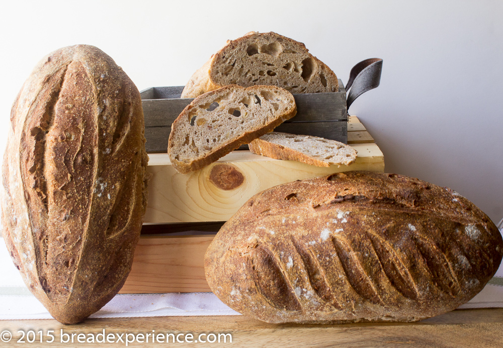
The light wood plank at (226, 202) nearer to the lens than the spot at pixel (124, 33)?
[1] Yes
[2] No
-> [1]
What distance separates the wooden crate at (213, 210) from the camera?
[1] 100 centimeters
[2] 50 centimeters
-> [2]
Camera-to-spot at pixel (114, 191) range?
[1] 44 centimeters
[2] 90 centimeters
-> [1]
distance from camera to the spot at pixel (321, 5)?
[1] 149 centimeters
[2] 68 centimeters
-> [2]
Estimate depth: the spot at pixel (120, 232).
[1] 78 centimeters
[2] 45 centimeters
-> [2]
